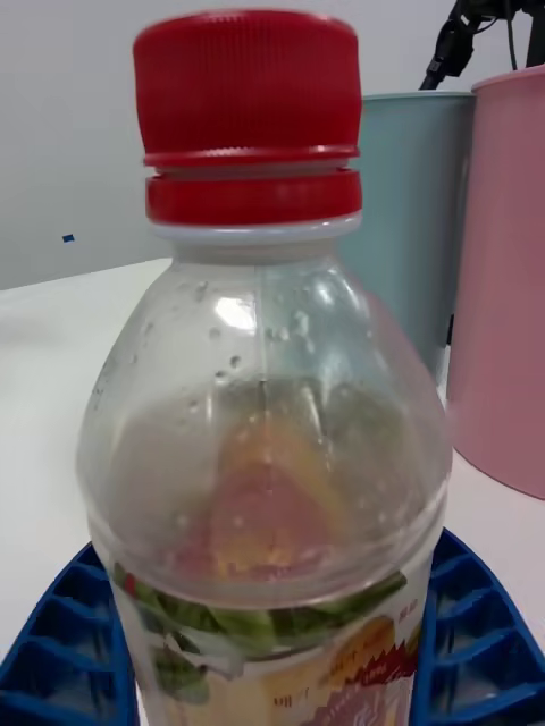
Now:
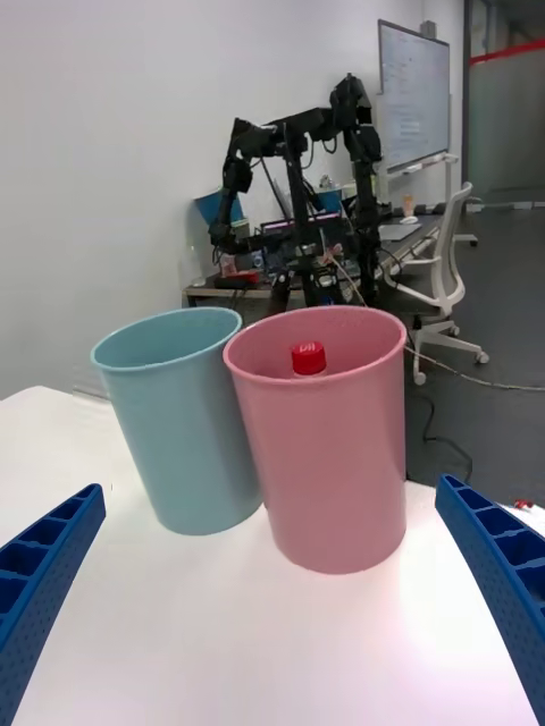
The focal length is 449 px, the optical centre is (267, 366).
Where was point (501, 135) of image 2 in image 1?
out of view
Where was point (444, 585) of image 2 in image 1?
out of view
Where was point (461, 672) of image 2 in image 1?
out of view
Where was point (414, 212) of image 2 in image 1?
out of view
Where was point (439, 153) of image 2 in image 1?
out of view
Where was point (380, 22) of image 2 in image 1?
out of view
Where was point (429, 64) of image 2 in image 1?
out of view
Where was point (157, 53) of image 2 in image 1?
out of view
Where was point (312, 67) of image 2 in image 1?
out of view
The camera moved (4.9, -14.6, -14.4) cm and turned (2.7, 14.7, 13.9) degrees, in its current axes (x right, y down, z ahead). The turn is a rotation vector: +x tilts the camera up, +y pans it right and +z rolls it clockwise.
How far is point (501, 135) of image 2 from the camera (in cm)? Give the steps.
Match in image 1: out of view, so can't triangulate
Depth by eye ≈ 573.3 cm
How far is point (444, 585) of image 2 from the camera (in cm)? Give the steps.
Match in image 1: out of view, so can't triangulate
Depth by eye ≈ 40.4 cm
